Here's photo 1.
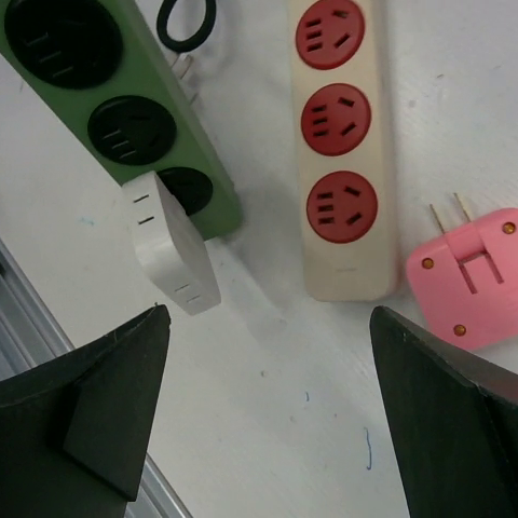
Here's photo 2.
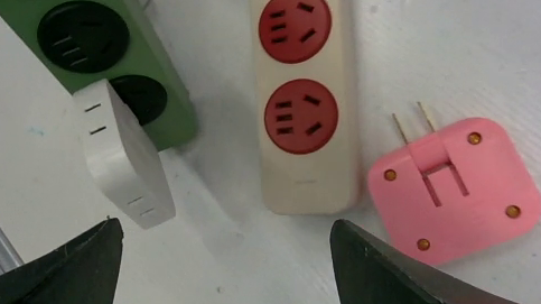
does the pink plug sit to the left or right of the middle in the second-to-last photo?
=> right
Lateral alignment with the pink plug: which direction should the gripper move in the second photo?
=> right
